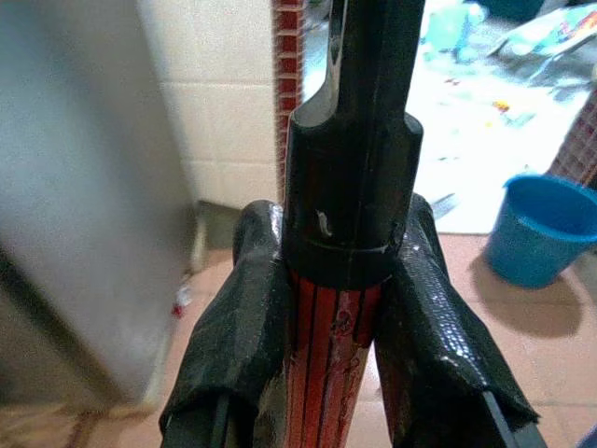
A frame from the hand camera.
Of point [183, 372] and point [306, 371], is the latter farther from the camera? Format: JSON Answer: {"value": true}
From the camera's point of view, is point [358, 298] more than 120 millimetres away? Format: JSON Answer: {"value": false}
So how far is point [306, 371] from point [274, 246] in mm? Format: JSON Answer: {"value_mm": 33}
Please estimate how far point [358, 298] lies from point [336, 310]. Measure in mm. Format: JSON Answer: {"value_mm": 5}
